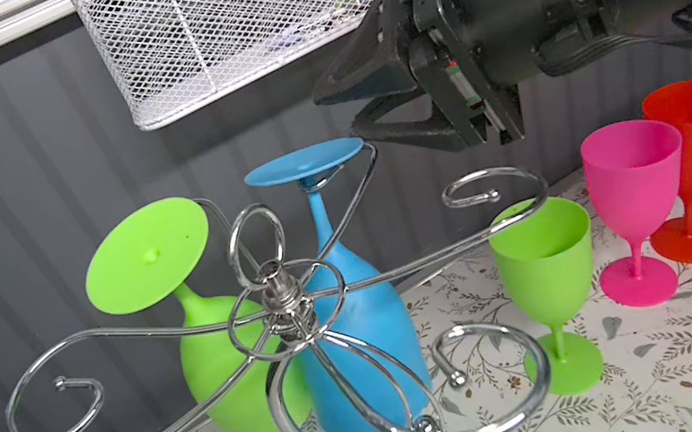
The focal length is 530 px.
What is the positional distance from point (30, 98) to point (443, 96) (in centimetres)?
41.1

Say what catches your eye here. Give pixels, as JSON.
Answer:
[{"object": "blue wine glass", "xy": [383, 324]}, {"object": "wine glass rack", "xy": [282, 285]}, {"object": "green wine glass", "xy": [215, 374]}]

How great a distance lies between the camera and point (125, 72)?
0.404 m

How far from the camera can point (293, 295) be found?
9.52 inches

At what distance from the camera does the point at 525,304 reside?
47.9 centimetres

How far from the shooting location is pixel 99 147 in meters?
0.532

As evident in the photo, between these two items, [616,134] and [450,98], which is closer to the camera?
[450,98]

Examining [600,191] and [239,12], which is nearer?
[239,12]

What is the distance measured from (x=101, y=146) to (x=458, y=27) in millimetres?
409

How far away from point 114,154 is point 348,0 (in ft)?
0.900

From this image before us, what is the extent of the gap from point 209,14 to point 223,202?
24.0 cm

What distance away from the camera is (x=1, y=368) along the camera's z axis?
56.9cm

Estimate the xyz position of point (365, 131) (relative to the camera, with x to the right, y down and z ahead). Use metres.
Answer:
(0.012, -0.050, 0.339)

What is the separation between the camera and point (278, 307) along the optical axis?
24.0cm

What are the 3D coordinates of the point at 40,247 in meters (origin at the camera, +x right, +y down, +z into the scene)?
(-0.316, 0.030, 0.542)

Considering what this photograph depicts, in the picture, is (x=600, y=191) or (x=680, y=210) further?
(x=680, y=210)

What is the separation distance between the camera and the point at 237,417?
1.138ft

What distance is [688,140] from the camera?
512 mm
